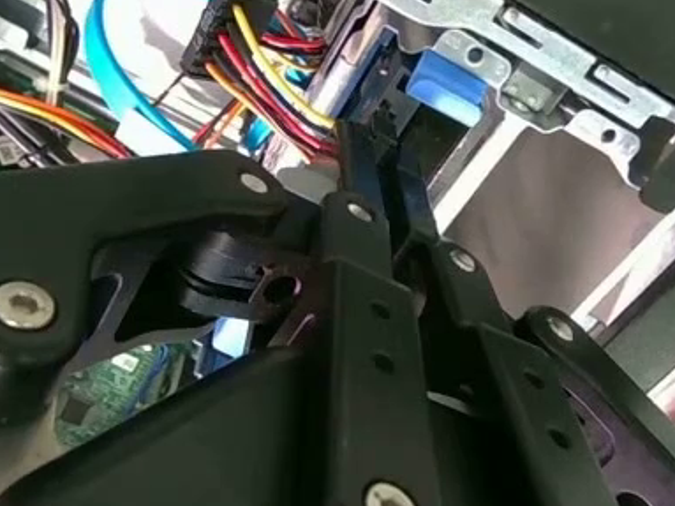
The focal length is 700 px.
pixel (51, 307) distance to camera: 0.071 meters
pixel (496, 392) camera range: 0.092 meters
pixel (51, 307) ↔ pixel (154, 304) distance: 0.037 meters
pixel (145, 245) range from camera: 0.093 meters
